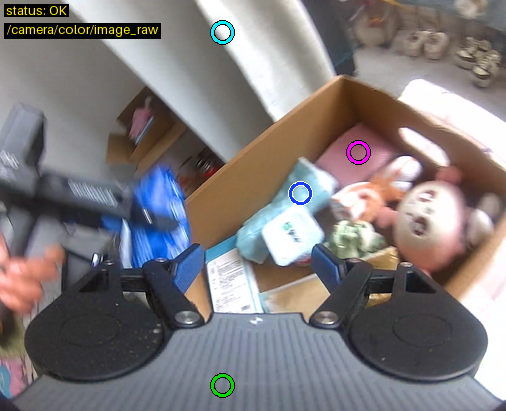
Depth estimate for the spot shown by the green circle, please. 3.5 cm.
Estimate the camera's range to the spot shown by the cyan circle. 48.5 cm.
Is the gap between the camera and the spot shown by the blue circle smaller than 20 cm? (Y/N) N.
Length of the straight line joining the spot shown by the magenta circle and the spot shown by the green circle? 34.0 cm.
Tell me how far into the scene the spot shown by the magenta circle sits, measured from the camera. 32.0 cm.
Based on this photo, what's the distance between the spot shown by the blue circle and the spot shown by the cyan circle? 45.6 cm.
